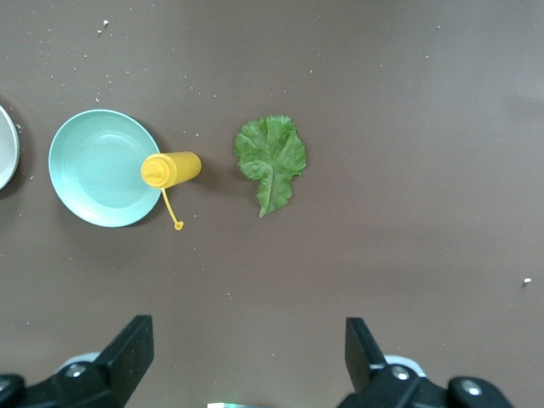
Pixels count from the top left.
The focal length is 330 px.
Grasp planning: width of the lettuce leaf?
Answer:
108 millimetres
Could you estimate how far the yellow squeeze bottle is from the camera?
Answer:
418 millimetres
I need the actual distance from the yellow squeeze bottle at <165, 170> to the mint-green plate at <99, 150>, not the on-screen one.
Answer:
226 millimetres
